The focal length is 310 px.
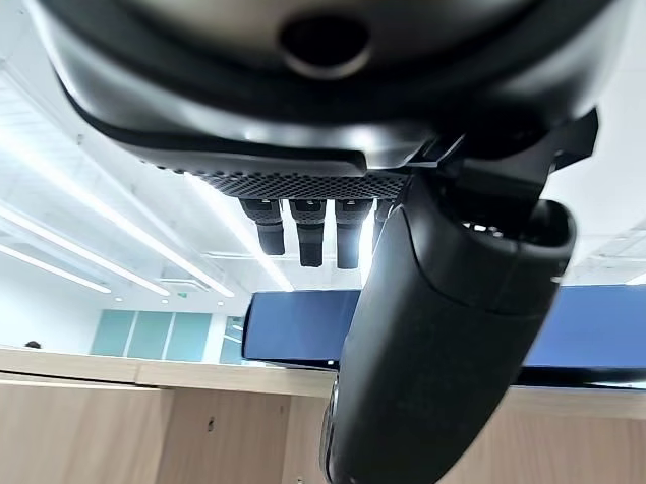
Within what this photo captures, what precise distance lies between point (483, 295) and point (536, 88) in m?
0.034

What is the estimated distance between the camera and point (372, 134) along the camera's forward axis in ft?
0.182

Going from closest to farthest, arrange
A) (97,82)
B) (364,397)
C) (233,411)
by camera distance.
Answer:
(97,82) < (364,397) < (233,411)

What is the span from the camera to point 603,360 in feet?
0.522

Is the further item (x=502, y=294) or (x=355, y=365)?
(x=355, y=365)

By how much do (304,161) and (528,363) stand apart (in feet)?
0.584

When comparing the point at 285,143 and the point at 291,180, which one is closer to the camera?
the point at 285,143

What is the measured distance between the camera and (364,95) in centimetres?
5.0

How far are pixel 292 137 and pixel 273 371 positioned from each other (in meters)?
0.182

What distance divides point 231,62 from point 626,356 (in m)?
0.232

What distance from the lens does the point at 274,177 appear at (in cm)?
8.1

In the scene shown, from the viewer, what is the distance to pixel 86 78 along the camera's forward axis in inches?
2.00

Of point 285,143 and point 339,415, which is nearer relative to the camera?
point 285,143

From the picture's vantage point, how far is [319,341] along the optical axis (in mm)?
197

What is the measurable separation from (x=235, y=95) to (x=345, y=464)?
9.0 centimetres

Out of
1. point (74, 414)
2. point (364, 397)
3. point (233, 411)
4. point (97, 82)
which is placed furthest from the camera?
point (233, 411)

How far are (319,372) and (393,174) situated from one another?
0.533 ft

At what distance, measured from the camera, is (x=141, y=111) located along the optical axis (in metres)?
0.055

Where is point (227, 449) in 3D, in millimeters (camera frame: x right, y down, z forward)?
(-87, 190, 277)

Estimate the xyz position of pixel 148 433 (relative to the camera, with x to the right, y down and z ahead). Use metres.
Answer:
(-0.116, 0.127, 0.204)

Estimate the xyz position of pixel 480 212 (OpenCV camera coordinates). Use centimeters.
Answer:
(2.8, -0.5, 5.4)

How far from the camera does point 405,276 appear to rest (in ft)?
0.199

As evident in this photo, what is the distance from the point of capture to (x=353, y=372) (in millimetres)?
76
